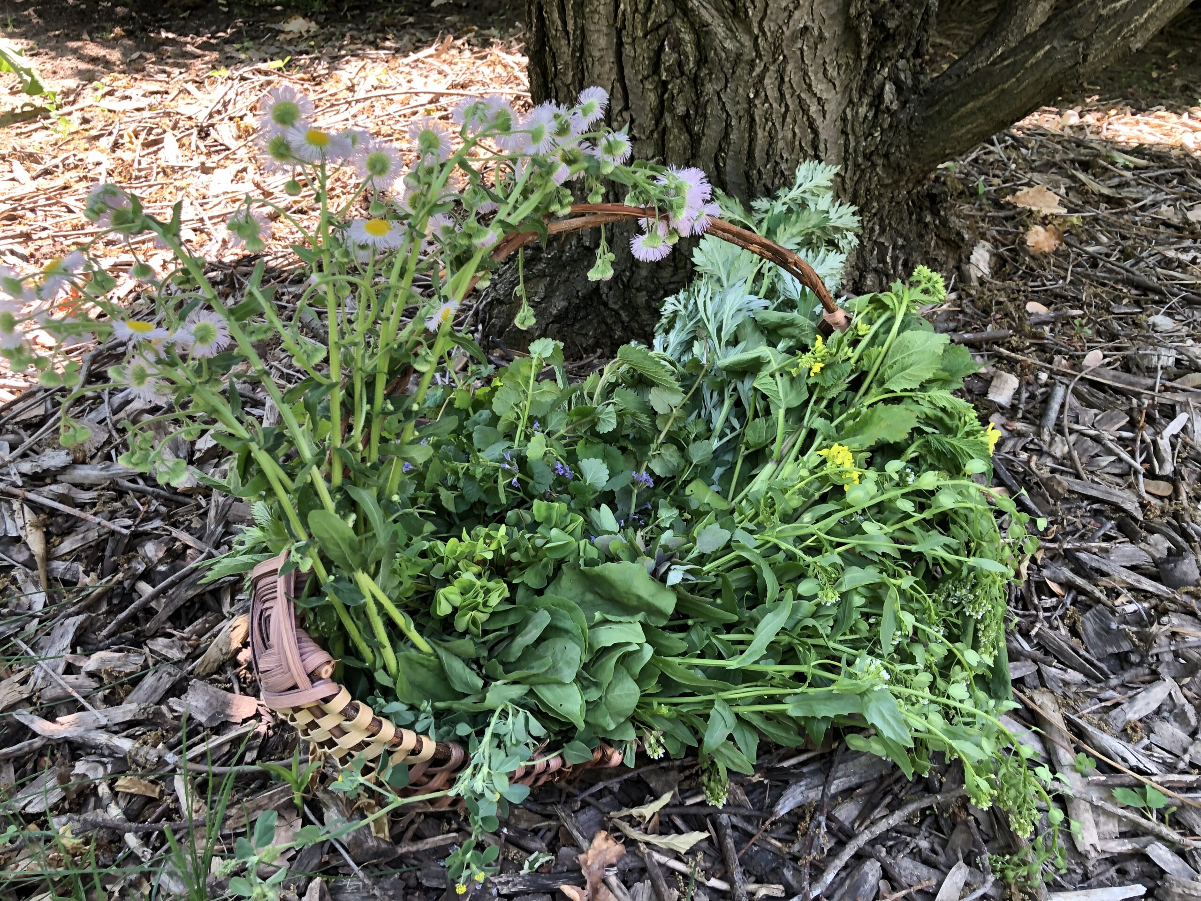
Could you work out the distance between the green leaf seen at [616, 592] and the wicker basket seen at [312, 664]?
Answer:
The segment joining the green leaf seen at [616, 592] and the wicker basket seen at [312, 664] has a length of 18 centimetres.
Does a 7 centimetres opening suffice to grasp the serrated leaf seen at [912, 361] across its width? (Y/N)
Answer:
Y
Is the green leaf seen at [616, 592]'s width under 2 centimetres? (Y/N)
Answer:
N
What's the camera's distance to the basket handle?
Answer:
The range from the camera to the basket handle is 65 centimetres.
